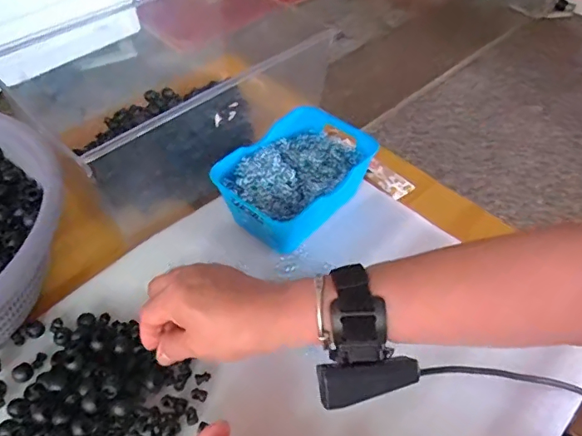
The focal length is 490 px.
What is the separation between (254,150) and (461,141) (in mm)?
1017

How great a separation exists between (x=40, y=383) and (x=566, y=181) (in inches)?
51.07

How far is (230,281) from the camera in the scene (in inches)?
13.84

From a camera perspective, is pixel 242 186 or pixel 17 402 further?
pixel 242 186

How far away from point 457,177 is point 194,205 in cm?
90.5

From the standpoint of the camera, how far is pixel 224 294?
1.120 ft

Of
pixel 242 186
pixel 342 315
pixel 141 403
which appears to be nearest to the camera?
pixel 342 315

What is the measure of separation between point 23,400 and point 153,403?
0.327ft

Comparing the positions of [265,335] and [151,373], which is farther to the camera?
[151,373]

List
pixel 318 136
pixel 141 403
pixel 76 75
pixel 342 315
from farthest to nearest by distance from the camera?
pixel 76 75
pixel 318 136
pixel 141 403
pixel 342 315

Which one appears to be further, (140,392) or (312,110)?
(312,110)

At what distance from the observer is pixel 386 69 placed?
1530mm

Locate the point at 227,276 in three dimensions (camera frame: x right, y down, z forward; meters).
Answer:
(-0.046, 0.043, 0.357)

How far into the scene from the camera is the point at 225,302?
338 mm

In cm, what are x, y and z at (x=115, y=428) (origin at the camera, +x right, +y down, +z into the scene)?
(-13.1, 15.6, 36.5)

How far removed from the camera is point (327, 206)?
0.465 m

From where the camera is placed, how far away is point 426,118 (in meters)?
1.433

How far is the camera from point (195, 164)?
556 millimetres

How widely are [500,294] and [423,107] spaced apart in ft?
4.066

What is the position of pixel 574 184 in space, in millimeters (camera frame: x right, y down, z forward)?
(736, -87, 1272)

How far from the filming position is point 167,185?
1.772 feet

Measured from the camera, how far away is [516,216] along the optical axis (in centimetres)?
118.3

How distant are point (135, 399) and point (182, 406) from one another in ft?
0.117
